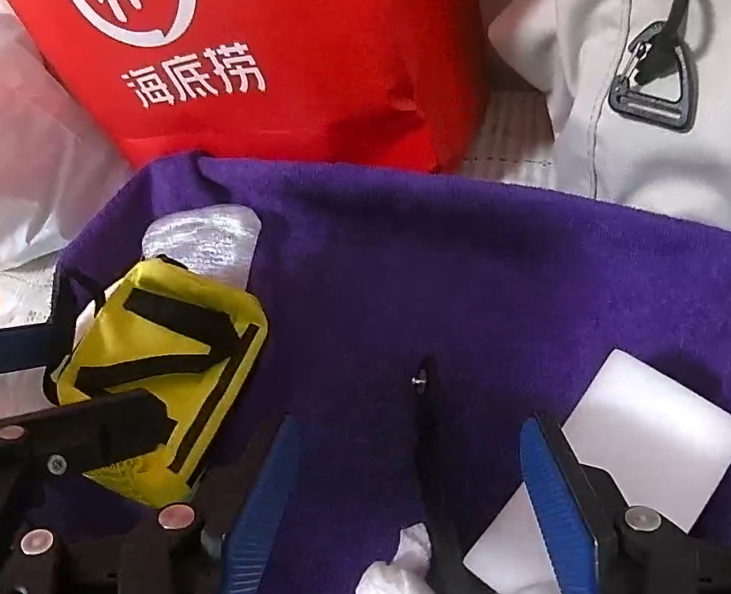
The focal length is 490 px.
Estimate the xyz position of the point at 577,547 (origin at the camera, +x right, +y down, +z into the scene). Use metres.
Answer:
(0.035, 0.043, 0.071)

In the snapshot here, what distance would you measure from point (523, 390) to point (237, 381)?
0.375 ft

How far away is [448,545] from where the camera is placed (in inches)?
5.53

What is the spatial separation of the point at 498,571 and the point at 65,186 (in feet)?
1.138

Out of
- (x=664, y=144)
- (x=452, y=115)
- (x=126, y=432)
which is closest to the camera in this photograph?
(x=126, y=432)

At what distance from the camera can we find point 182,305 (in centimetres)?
20.6

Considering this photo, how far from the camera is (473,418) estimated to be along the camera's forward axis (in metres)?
0.176

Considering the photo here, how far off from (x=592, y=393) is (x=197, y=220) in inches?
8.43

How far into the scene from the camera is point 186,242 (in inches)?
10.06

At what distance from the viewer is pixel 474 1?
9.11 inches

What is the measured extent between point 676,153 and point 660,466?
0.109 m

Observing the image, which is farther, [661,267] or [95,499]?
[95,499]

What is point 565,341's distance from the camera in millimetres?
178

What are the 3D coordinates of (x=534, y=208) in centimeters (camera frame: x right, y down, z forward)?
(6.6, -3.5, 18.5)

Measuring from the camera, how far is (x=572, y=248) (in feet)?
0.599

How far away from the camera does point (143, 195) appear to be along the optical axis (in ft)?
0.925

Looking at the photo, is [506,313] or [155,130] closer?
[506,313]
